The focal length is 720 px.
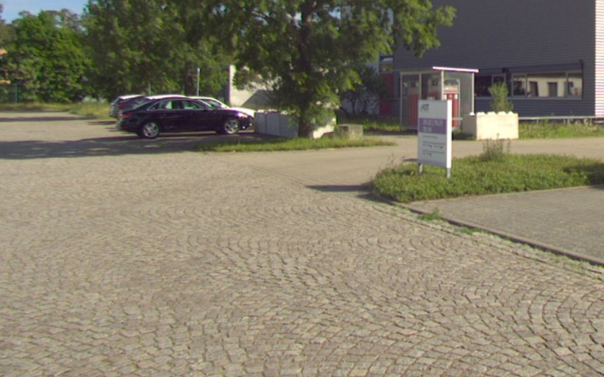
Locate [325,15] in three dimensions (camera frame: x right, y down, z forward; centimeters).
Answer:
(61, -452, 1922)

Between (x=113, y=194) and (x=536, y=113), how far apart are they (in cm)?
2183

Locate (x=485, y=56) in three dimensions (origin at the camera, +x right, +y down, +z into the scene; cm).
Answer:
(845, -588, 3223)

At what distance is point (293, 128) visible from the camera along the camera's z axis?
69.0 ft

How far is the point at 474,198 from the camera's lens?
9251mm

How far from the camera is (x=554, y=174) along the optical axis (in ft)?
35.7

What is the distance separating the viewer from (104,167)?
51.4 feet

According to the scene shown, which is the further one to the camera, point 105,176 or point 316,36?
point 316,36

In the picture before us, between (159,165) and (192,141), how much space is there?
8564mm

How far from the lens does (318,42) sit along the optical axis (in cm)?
2036

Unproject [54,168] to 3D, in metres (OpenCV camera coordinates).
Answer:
(-4.87, -0.46, 15.81)

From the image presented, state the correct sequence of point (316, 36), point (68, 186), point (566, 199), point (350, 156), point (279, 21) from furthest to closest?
point (316, 36) → point (279, 21) → point (350, 156) → point (68, 186) → point (566, 199)

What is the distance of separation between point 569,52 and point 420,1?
917 cm

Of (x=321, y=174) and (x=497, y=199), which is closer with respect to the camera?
(x=497, y=199)

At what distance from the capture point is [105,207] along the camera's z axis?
32.4 feet

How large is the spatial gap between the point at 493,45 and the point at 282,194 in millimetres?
23679

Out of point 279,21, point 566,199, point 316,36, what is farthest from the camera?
point 316,36

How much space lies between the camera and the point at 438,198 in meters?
9.60

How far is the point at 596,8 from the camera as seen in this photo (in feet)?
83.1

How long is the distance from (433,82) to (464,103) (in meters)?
1.27

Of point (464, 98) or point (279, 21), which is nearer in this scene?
point (279, 21)

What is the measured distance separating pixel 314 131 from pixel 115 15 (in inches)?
1154

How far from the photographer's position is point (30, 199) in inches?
426
